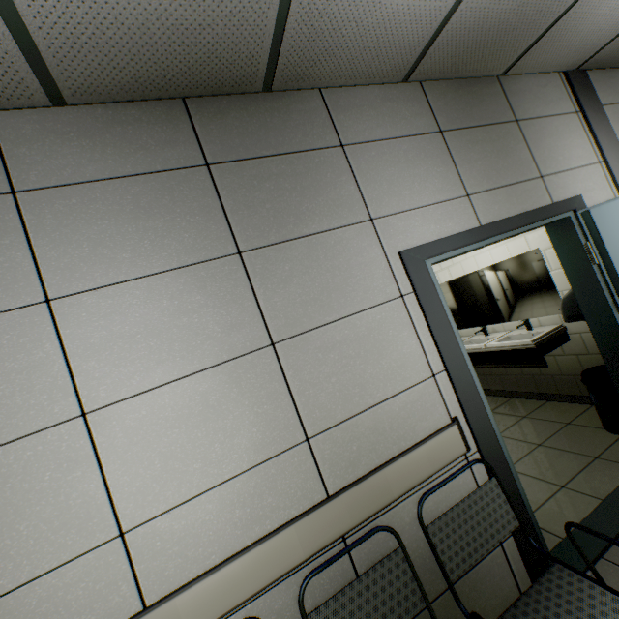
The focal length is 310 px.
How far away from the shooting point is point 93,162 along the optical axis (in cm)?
142

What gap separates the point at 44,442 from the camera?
118 cm

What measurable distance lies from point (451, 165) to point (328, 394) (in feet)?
5.77

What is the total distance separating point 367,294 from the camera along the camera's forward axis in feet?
5.70

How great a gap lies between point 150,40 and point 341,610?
8.29 feet

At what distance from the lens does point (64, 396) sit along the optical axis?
1228 millimetres

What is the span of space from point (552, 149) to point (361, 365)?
250 centimetres

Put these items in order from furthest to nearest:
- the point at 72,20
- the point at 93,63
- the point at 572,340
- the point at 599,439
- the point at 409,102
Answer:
the point at 572,340 → the point at 599,439 → the point at 409,102 → the point at 93,63 → the point at 72,20

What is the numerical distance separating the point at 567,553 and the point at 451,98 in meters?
3.18

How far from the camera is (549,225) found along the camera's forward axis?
8.46ft

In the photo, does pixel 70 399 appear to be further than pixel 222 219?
No

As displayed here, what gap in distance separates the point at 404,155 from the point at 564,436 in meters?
3.27

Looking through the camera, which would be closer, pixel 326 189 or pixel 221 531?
pixel 221 531

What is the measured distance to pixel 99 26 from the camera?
45.8 inches

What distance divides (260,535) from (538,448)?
10.3 ft

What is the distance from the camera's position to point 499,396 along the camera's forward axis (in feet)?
15.3

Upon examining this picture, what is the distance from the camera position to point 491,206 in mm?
2180

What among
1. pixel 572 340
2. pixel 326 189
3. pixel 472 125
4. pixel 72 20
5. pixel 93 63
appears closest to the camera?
pixel 72 20

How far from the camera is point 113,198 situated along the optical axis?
142cm

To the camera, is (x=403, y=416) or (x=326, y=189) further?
(x=326, y=189)

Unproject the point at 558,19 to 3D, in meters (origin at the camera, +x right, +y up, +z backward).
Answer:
(1.68, 1.95, -2.08)

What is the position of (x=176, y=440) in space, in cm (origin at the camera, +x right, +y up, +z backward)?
(-57, -56, -132)

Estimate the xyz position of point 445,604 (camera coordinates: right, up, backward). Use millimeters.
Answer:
(682, -1478, -1553)
